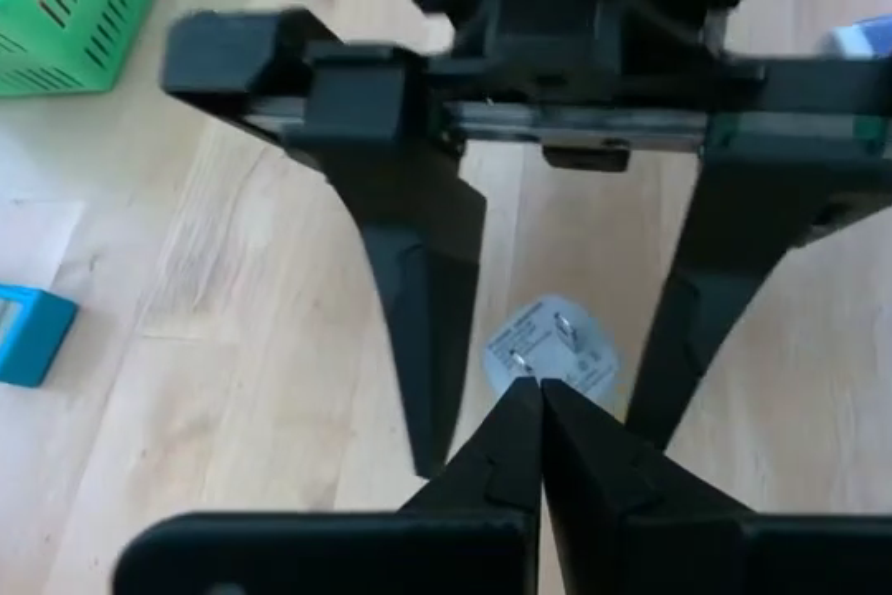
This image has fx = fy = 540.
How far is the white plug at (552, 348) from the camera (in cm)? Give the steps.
Actual size ≈ 3.0 cm
Opposite edges: (487, 345), (614, 351)
Size in the image = √((614 − 487)² + (351 − 345)²) = 127 px
Depth = focal length × actual size / size in the image = 540 × 3.0 / 127 = 12.8 cm
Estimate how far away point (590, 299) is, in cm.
16.1
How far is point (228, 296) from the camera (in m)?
0.186
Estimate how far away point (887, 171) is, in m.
0.084
